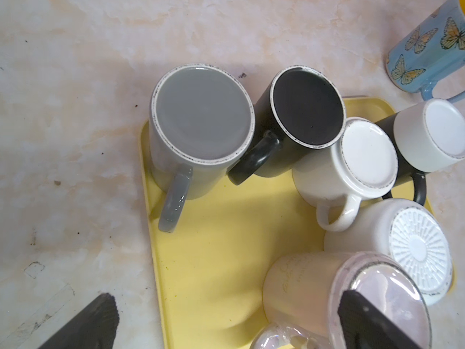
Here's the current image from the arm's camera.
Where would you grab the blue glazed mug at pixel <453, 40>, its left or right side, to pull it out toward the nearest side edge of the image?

right

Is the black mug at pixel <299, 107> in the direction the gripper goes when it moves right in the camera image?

yes

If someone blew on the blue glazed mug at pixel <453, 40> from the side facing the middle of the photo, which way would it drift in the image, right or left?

right

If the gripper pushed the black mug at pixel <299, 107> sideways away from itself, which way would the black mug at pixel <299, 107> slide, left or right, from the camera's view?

right

